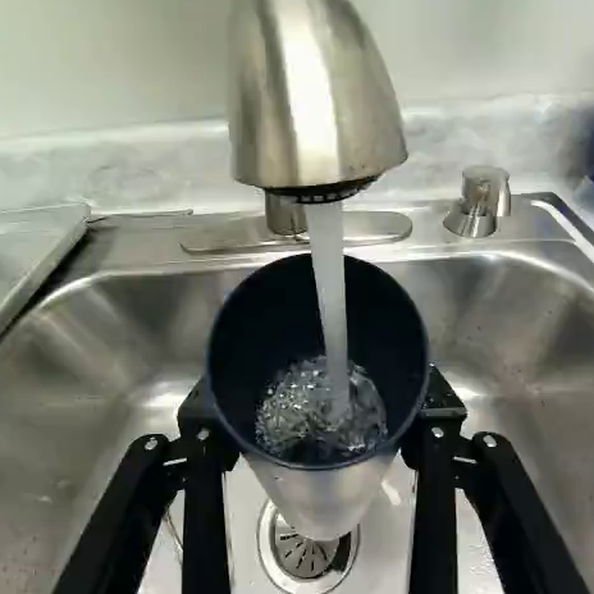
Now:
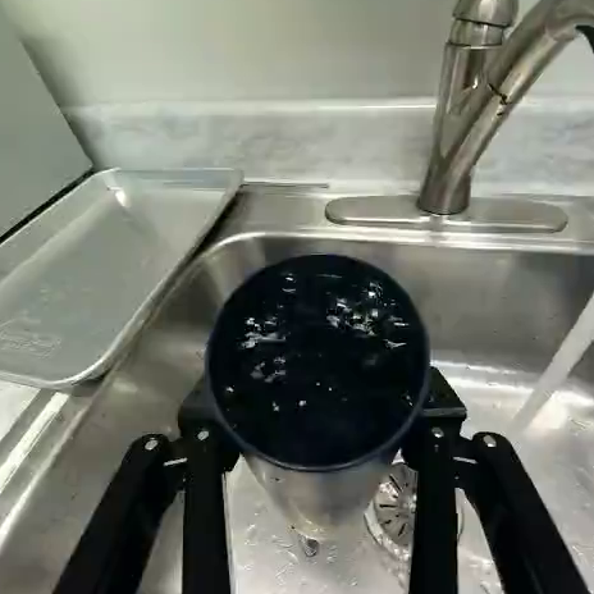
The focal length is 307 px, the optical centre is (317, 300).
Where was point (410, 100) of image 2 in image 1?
hidden
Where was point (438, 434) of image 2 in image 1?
on the gripper
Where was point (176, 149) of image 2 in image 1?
[18, 188]
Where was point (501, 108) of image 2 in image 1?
hidden
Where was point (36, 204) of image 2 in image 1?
out of view
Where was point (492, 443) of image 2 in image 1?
on the gripper
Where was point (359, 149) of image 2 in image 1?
[213, 172]
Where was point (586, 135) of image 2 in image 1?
[424, 141]
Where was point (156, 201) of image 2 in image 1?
[2, 248]
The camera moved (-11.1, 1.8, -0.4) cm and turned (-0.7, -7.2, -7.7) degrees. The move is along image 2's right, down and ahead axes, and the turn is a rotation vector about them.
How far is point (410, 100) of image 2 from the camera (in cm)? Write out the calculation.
Same point in image 1: hidden, so can't triangulate
Estimated depth ≈ 35.6 cm
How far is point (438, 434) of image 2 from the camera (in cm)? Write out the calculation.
Same point in image 1: it moves with the camera, so can't triangulate
Estimated depth ≈ 12.2 cm
